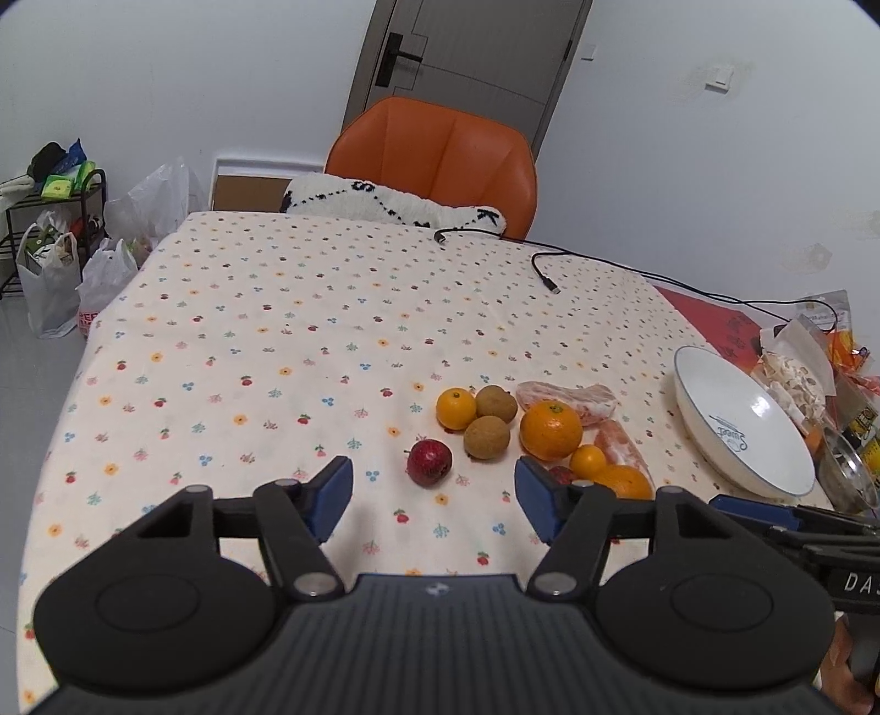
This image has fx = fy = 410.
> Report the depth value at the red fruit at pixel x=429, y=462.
Estimated at 203 mm.
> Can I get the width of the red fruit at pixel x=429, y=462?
Looks like 25 mm.
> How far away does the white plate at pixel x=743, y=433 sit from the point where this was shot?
Maybe 344 mm.
